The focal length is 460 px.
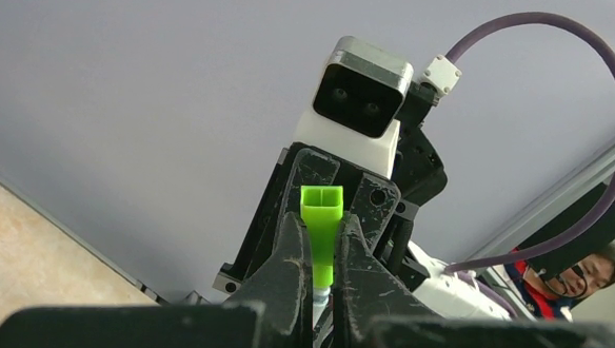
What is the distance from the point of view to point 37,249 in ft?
1.948

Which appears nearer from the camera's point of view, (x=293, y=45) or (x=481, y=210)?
(x=293, y=45)

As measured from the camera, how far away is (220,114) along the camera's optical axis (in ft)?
2.257

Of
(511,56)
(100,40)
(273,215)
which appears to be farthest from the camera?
(511,56)

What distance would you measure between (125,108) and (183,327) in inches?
27.21

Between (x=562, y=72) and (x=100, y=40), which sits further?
(x=562, y=72)

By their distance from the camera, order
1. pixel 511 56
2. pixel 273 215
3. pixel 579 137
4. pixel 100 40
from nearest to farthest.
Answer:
pixel 273 215 < pixel 100 40 < pixel 511 56 < pixel 579 137

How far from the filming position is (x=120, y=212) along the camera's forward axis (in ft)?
2.409

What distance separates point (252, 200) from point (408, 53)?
33.6cm

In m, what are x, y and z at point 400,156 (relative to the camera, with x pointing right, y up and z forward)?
(0.064, 0.012, 0.308)

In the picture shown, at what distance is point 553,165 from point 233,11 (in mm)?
577

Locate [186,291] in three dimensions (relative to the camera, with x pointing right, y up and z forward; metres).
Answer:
(-0.207, -0.201, 0.794)

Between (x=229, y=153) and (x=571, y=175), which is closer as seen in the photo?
(x=229, y=153)

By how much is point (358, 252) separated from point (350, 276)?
0.052 ft

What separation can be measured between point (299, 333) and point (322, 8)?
620 millimetres

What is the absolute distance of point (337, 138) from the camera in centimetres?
24.7

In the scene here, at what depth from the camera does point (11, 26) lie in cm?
62.1

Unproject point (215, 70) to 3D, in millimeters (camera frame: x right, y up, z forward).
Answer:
(-133, 151, 663)

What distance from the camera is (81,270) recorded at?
0.628 meters

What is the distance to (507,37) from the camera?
2.193 feet

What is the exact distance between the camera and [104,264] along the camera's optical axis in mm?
687

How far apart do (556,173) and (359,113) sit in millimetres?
663

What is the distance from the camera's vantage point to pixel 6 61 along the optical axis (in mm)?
638
